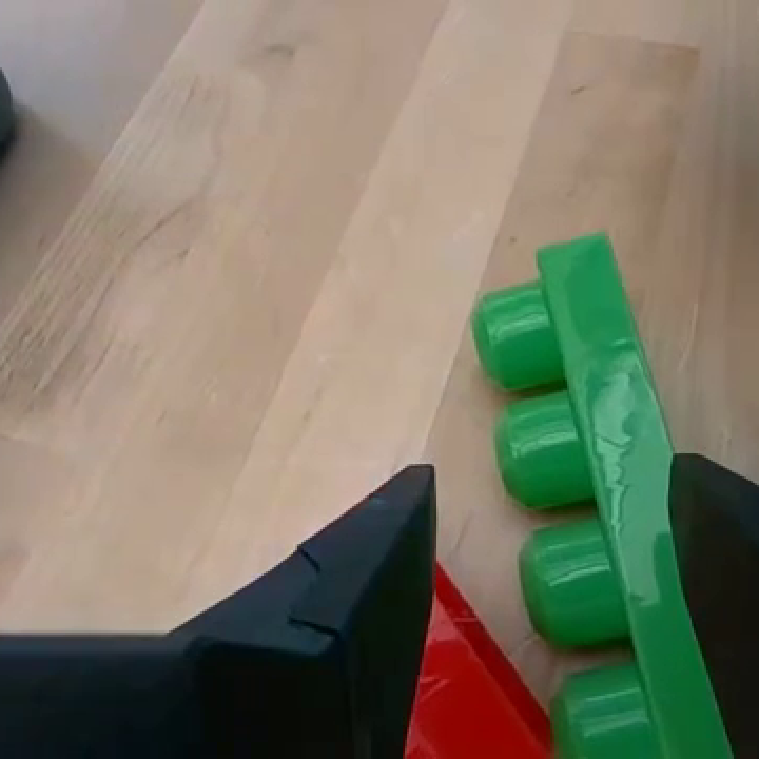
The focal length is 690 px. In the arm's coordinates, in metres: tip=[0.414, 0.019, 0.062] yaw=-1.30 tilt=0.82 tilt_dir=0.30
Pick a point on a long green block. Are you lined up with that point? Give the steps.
Long green block: at (608, 517)
Spot straight below the gripper: (531, 561)
Error right in the image ≈ 0.015 m
Error up in the image ≈ 0.007 m
Image right, in the arm's axes = (cos(yaw), sin(yaw)) = (cos(-1.30), sin(-1.30)) = (0.267, -0.964)
Image up, in the arm's axes = (-sin(yaw), cos(yaw)) = (0.964, 0.267)
Move = error right · image right + error up · image up = 0.015 · (0.267, -0.964) + 0.007 · (0.964, 0.267) = (0.011, -0.013) m
Target = tip + move = (0.414, 0.019) + (0.011, -0.013) = (0.425, 0.006) m
Distance to move = √(0.011² + (-0.013)²) = 0.017 m
Lined up (within 0.02 m)? 0.017 < 0.02, so yes
